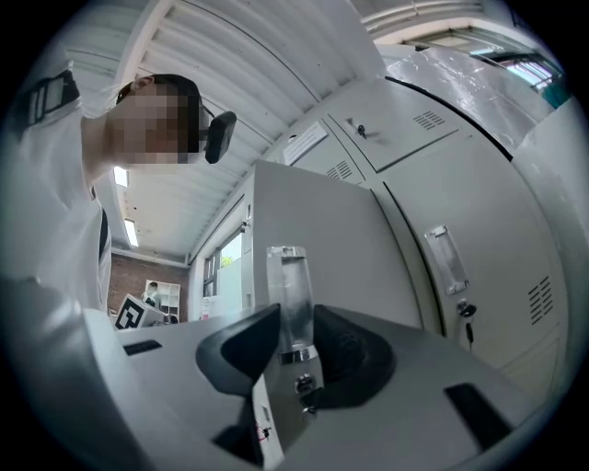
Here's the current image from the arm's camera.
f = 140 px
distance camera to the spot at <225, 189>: 2.069 m.
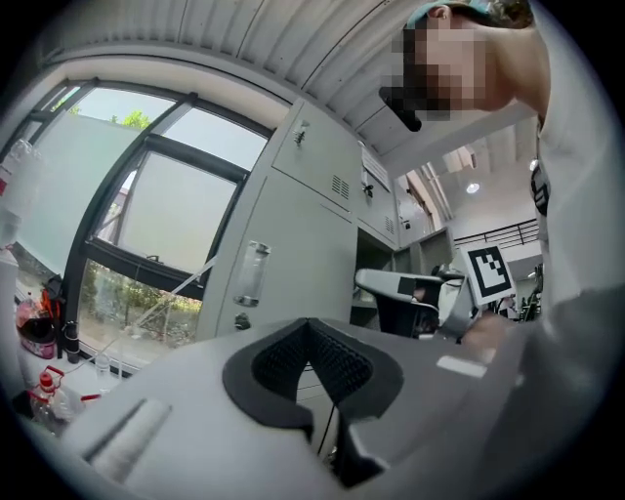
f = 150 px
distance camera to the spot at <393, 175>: 1.614 m.
